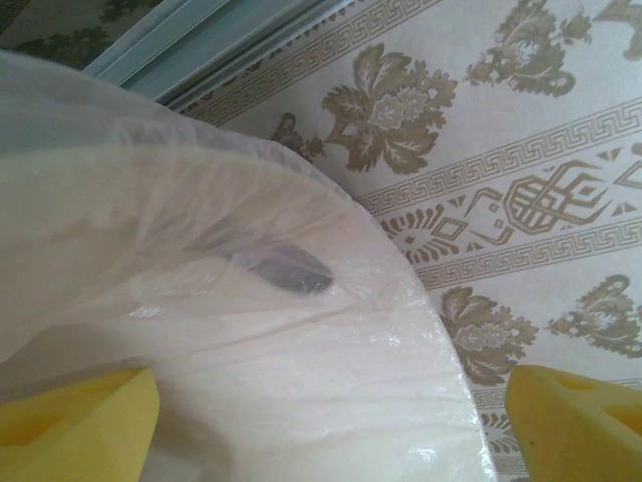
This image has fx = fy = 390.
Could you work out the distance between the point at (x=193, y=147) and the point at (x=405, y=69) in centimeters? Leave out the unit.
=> 16.0
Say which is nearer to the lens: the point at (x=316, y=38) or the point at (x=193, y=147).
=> point at (x=193, y=147)
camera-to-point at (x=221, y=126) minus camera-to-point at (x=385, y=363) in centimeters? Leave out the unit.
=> 7.8
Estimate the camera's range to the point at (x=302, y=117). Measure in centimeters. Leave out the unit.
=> 22.9
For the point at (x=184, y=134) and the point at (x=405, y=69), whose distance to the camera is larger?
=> point at (x=405, y=69)
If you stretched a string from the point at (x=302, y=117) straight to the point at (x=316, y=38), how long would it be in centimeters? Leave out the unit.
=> 4.3
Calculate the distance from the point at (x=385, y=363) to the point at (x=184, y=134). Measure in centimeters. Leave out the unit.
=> 13.8
